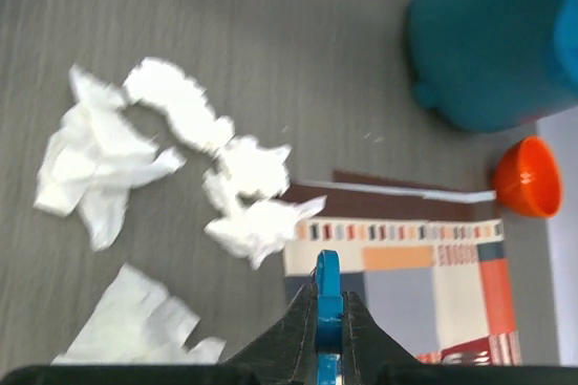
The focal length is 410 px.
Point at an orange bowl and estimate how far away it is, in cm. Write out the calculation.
Location: (518, 182)
Edge pixels: (527, 137), (527, 215)
Apparent size = 215 - 137 = 78 px
True size ≈ 10.4 cm
Distance = focal length * true size / apparent size = 410 * 10.4 / 78 = 54.7 cm
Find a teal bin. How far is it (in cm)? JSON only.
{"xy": [501, 63], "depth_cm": 40.2}
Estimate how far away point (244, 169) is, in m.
0.319
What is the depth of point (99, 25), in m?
0.285
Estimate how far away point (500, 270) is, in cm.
52.3
